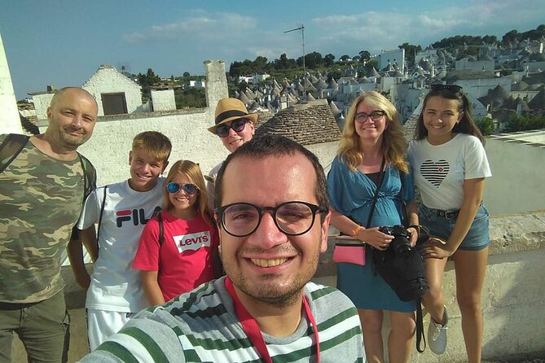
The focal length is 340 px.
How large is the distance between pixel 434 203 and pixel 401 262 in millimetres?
637

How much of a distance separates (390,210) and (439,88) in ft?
3.24

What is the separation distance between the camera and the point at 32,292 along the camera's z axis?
2146 mm

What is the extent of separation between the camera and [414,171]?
263cm

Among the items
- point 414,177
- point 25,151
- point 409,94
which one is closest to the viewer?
point 25,151

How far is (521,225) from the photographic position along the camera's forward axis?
109 inches

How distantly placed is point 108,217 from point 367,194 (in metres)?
1.76

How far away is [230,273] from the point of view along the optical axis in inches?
49.4

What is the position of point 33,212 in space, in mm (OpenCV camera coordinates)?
(-1488, 196, 2137)

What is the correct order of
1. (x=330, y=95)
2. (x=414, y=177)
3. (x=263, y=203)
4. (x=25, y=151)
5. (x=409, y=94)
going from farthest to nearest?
(x=330, y=95)
(x=409, y=94)
(x=414, y=177)
(x=25, y=151)
(x=263, y=203)

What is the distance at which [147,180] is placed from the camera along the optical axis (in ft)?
7.88

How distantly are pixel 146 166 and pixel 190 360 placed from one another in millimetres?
1573

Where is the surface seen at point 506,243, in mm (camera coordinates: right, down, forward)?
(1823, 486, 2672)

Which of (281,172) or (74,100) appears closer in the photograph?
(281,172)

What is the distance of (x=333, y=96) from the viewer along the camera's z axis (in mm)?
56812

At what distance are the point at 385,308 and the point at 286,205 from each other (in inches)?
63.4

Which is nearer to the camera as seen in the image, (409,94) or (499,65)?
(409,94)

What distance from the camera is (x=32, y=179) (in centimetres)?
215

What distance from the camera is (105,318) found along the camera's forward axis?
7.17 ft

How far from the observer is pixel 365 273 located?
7.88ft

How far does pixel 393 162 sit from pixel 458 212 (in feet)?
1.94

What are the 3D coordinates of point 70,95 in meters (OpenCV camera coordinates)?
(-1.38, -0.59, 2.34)
